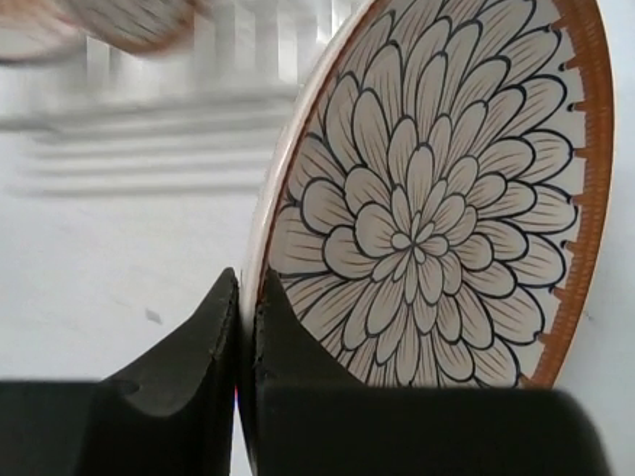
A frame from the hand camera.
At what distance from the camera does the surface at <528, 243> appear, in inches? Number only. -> 9.3
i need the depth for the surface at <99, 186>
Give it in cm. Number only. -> 44.6
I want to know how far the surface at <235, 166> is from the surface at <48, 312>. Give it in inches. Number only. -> 8.2
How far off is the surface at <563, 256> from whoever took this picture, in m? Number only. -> 0.243
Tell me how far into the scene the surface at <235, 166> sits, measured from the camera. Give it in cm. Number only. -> 40.7
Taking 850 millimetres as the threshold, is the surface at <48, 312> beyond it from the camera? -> Nope.
